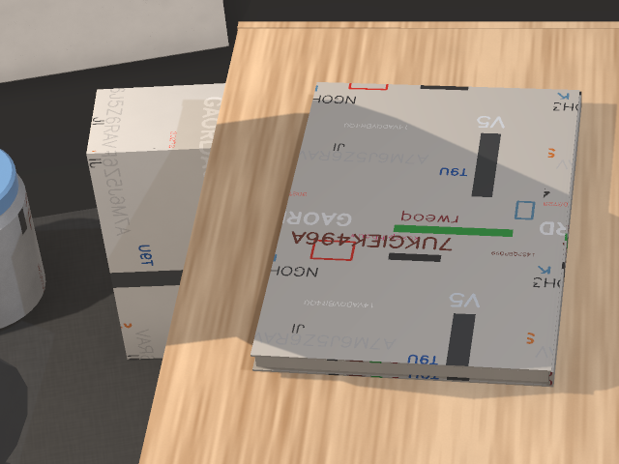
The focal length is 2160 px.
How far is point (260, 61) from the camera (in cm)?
118.3
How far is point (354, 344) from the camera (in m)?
0.999
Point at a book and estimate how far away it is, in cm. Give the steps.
Position in the image: (425, 236)
Edge pixels: (283, 223), (567, 238)
Size in the image = √((567 - 283)² + (238 - 223)²) = 284 px
Physical size ≈ 14.0 cm
Distance = focal length × physical size / size in the image = 2160 × 14.0 / 284 = 106.5 cm
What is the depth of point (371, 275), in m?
1.033
